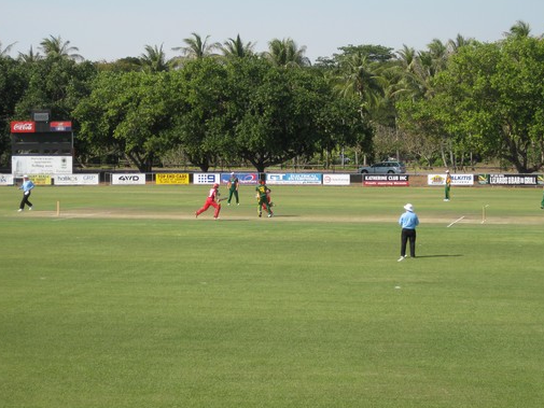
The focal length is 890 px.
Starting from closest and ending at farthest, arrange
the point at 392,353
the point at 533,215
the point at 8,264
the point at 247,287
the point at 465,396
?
the point at 465,396 → the point at 392,353 → the point at 247,287 → the point at 8,264 → the point at 533,215

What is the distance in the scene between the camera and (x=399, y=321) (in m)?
16.7

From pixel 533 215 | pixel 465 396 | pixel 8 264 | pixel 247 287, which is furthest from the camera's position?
pixel 533 215

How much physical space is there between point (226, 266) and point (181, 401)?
1334 centimetres

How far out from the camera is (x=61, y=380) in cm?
1238

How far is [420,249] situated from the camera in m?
29.0

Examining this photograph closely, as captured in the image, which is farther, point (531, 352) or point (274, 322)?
point (274, 322)

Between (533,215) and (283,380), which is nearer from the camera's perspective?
(283,380)

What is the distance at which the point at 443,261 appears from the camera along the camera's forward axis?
85.1 ft

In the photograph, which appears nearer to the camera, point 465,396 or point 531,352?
point 465,396

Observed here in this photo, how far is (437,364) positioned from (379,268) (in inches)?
435

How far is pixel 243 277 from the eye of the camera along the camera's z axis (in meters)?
22.7

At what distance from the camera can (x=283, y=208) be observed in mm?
50027

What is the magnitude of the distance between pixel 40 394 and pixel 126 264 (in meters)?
13.7

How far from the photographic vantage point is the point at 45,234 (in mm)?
34250

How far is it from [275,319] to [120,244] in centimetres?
1447

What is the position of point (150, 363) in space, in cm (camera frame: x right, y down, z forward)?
(-184, 242, 1342)

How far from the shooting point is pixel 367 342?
585 inches

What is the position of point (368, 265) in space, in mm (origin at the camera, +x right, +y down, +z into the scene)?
(2744, 1738, 25029)

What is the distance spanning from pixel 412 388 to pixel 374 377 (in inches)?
28.7

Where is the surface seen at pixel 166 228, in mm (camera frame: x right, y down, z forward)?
(-4376, 1028, 36748)

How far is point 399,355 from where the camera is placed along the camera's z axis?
1387cm

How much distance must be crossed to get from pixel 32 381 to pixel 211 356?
2.84 m
